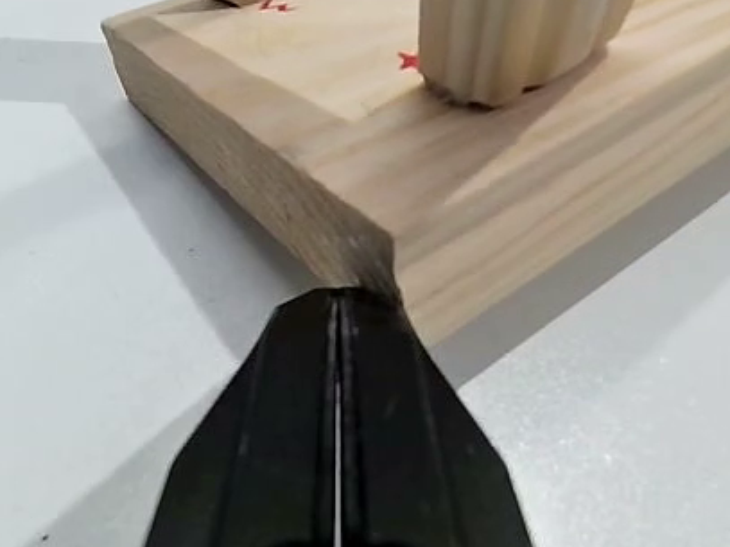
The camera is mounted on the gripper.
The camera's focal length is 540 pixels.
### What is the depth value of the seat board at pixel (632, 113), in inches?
4.1 inches.

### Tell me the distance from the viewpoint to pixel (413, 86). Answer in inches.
4.6 inches.

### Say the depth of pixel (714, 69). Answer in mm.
116 millimetres.

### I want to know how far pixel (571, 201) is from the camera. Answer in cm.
10.7 centimetres.

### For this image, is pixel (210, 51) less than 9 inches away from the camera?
Yes.

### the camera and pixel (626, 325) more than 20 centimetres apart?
No.

